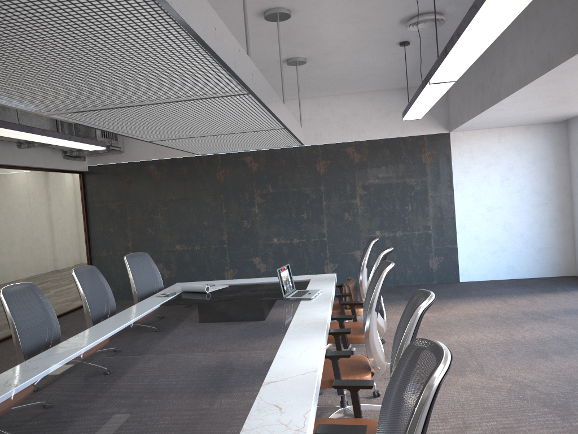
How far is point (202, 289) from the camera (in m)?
5.35
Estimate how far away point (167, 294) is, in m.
5.14
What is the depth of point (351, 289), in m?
5.24
